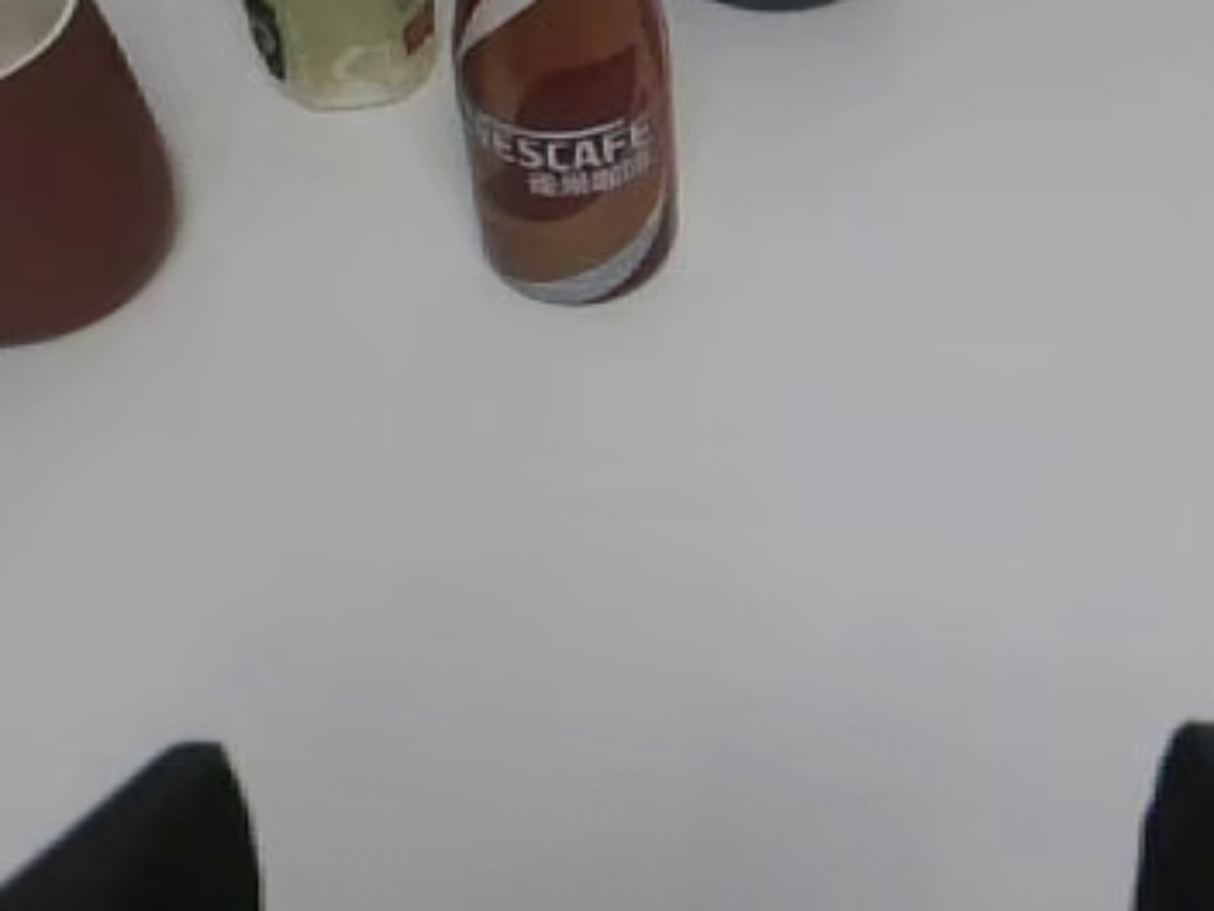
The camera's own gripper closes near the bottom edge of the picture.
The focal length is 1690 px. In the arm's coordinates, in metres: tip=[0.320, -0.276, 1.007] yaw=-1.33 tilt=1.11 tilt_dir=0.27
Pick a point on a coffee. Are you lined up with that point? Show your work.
Coffee: at (567, 101)
Going straight down, the gripper lands: below the picture
Gap right in the picture: about -0.036 m
Gap up in the picture: about 0.284 m
Picture right, in the arm's axes = (cos(yaw), sin(yaw)) = (cos(-1.33), sin(-1.33)) = (0.238, -0.971)
Picture up, in the arm's axes = (-sin(yaw), cos(yaw)) = (0.971, 0.238)
Move = gap right * picture right + gap up * picture up = -0.036 * (0.238, -0.971) + 0.284 * (0.971, 0.238) = (0.267, 0.103) m
Goal = tip + move = (0.320, -0.276) + (0.267, 0.103) = (0.587, -0.173) m
Length of the move = sqrt(0.267^2 + 0.103^2) = 0.286 m
Lined up (within 0.02 m)? 0.286 >= 0.02, so no
